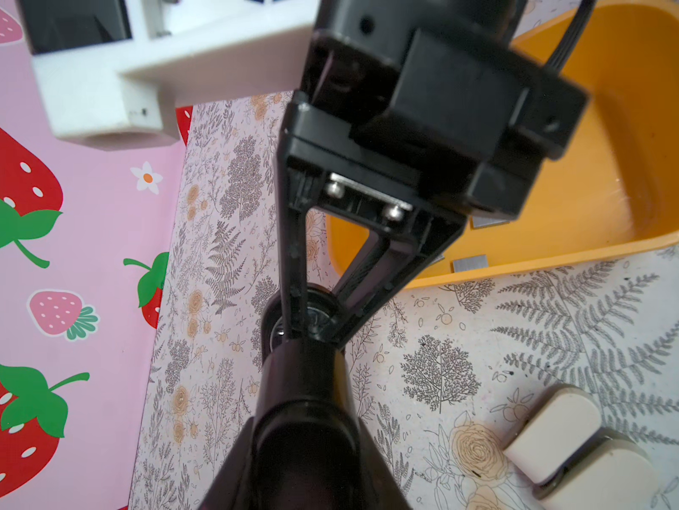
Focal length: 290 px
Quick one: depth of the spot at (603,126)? approximately 0.251 m
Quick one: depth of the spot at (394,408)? approximately 0.269 m
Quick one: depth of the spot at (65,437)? approximately 0.390 m
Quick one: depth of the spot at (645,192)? approximately 0.228 m
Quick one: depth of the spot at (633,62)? approximately 0.227 m
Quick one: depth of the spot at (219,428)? approximately 0.367 m
